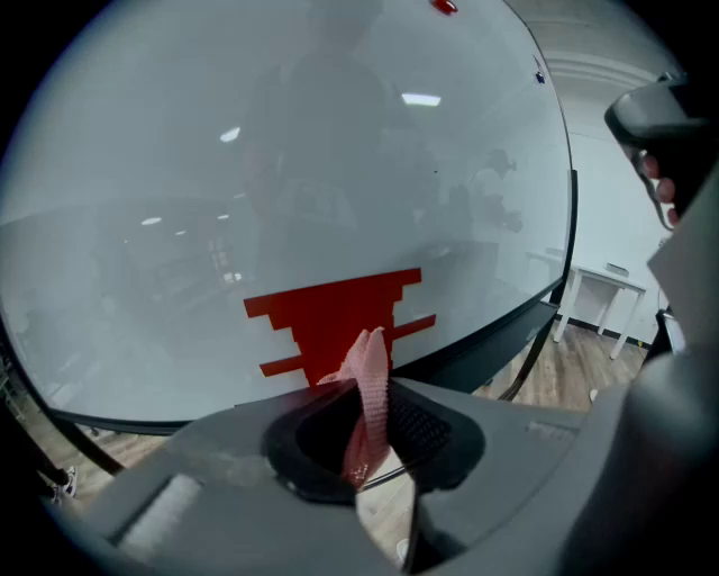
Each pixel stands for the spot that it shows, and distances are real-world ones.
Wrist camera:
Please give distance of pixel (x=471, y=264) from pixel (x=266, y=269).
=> Approximately 168 mm.
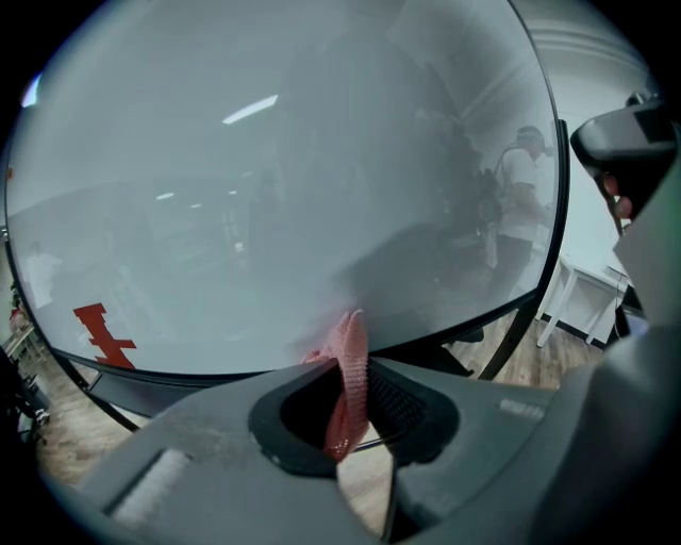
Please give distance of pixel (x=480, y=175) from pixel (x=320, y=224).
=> Approximately 139 mm.
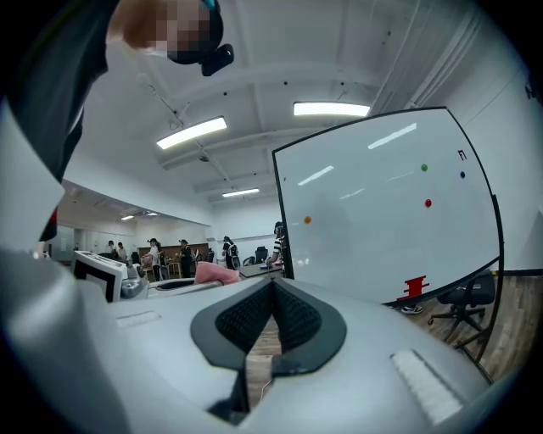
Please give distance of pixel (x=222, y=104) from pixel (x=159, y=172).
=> Approximately 2591 mm.
